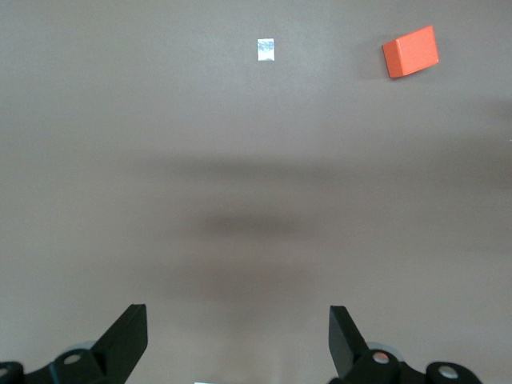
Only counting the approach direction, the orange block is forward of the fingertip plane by 26.8 cm.
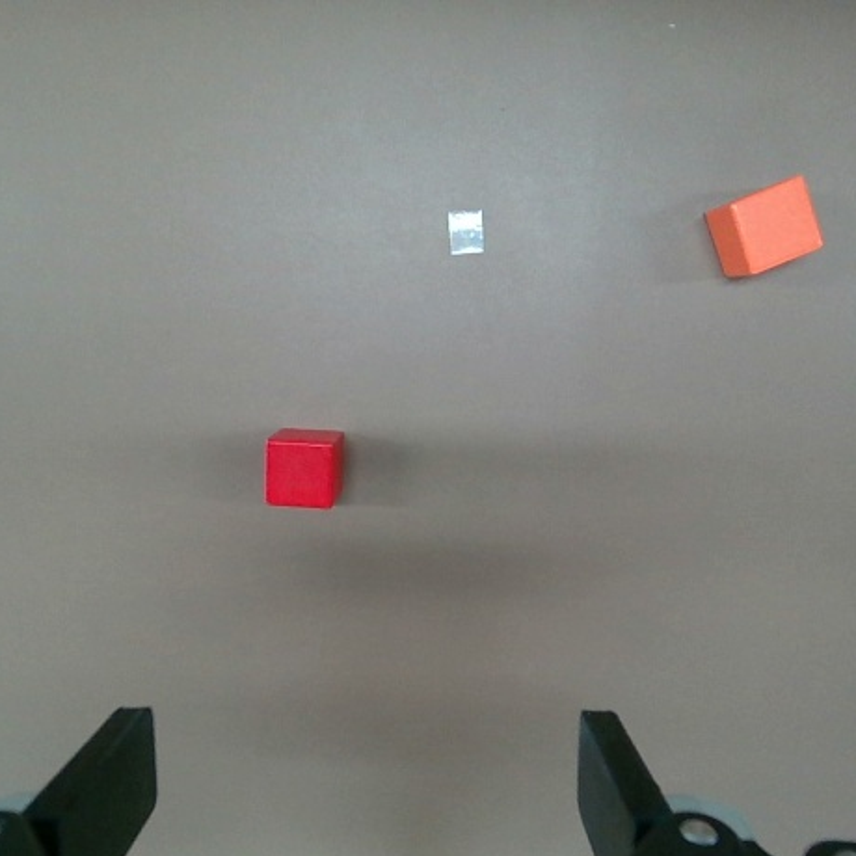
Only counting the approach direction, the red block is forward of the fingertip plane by 34.8 cm.
